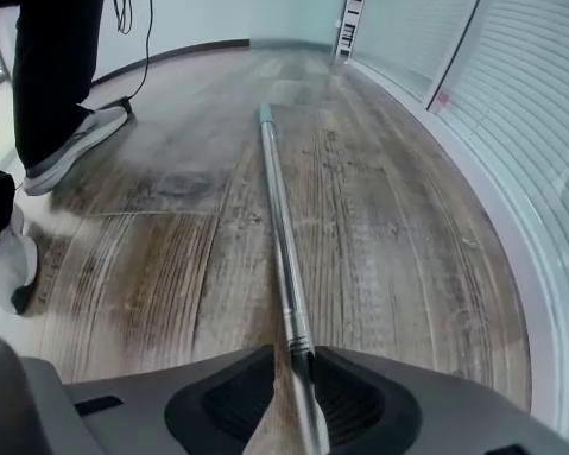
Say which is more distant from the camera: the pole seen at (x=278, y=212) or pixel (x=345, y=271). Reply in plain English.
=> As for the pole seen at (x=278, y=212) and pixel (x=345, y=271), the farther away is the pole seen at (x=278, y=212).
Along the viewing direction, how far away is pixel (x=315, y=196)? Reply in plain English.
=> From the viewpoint of this photo, pixel (x=315, y=196) is 180 millimeters away.
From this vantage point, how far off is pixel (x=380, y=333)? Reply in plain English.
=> From the viewpoint of this photo, pixel (x=380, y=333) is 108 millimeters away.
